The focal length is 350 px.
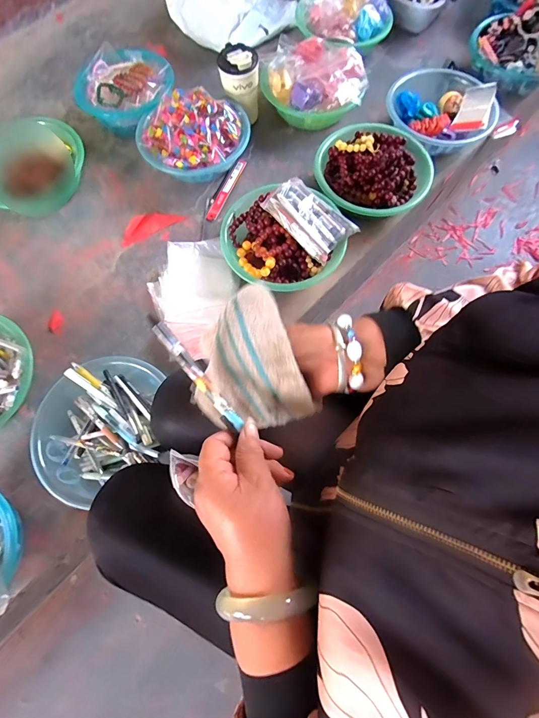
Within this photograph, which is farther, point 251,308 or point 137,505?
point 137,505

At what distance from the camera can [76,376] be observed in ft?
1.92

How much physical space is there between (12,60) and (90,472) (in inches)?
48.56

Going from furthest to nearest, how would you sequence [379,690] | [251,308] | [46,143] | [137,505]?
[46,143], [137,505], [251,308], [379,690]

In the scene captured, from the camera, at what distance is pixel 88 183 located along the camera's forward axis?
2.709ft

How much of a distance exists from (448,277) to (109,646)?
113.6 centimetres

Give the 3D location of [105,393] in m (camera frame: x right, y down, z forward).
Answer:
(-0.278, 0.059, 0.600)

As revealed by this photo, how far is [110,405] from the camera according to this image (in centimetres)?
59.6

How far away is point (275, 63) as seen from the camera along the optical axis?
81.8 cm

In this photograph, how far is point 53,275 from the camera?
0.74m

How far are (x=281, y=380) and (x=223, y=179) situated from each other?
2.234ft

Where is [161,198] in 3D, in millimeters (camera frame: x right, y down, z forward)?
(-246, -366, 804)

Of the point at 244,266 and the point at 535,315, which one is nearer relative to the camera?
the point at 535,315

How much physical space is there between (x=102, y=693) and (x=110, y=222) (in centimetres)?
94.1

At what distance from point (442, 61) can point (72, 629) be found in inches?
62.14

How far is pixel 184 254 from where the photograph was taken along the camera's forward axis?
0.71 metres

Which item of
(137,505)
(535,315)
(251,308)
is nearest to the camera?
(535,315)

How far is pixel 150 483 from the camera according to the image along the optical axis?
16.81 inches

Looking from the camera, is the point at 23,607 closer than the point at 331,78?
Yes

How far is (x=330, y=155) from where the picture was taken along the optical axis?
29.61 inches

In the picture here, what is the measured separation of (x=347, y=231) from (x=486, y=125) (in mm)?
438

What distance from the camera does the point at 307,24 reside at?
910mm

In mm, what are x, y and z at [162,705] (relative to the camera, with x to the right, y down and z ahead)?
(-203, 657, 670)
